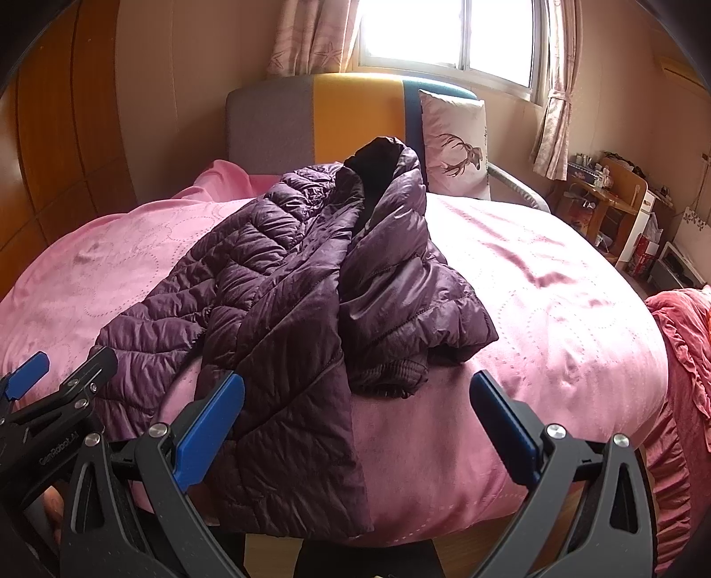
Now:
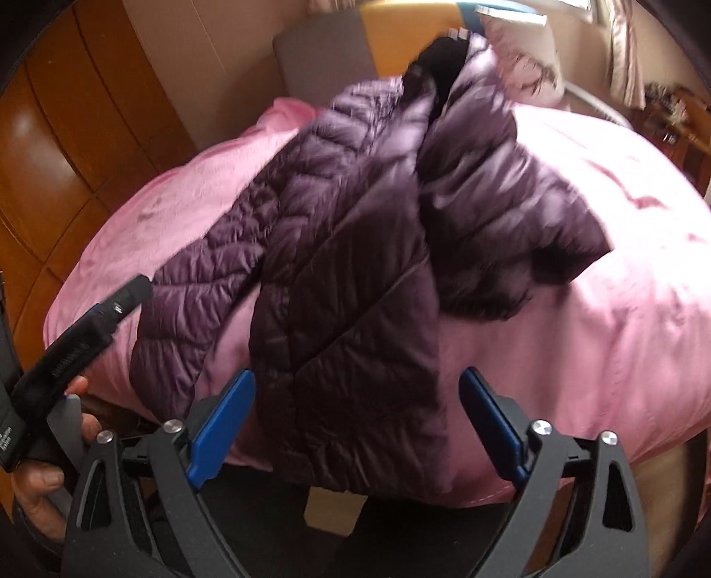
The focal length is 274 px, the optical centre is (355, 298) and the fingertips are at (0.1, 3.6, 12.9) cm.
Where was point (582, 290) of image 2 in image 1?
[475, 368]
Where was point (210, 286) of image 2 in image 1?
[154, 356]
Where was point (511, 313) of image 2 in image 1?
[409, 393]
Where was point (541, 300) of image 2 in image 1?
[437, 380]
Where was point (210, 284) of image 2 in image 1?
[155, 355]
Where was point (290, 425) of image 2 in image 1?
[235, 483]
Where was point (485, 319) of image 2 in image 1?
[389, 397]
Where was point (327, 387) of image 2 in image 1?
[266, 451]
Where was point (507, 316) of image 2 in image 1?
[407, 395]
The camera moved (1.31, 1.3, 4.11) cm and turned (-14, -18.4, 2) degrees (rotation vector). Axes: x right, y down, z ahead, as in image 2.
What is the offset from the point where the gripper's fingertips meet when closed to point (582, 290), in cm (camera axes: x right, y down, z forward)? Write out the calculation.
Match in image 1: (475, 368)
Lens distortion: too large to triangulate
Estimated depth ≈ 14.2 cm
Right of the camera ≈ 15.9 cm
Down from the camera ≈ -0.5 cm
From the fingertips = (right, down, depth) - fingertips = (15.9, -0.5, 14.2) - (0.1, 3.6, 12.9) = (15.8, -4.1, 1.3) cm
Between the fingers? no
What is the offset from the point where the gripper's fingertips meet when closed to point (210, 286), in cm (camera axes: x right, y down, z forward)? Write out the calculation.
Match in image 1: (154, 356)
Lens distortion: too large to triangulate
Estimated depth ≈ 21.0 cm
Right of the camera ≈ -12.4 cm
Down from the camera ≈ -1.0 cm
From the fingertips = (right, down, depth) - fingertips = (-12.4, -1.0, 21.0) - (0.1, 3.6, 12.9) = (-12.5, -4.6, 8.1) cm
Between the fingers? no
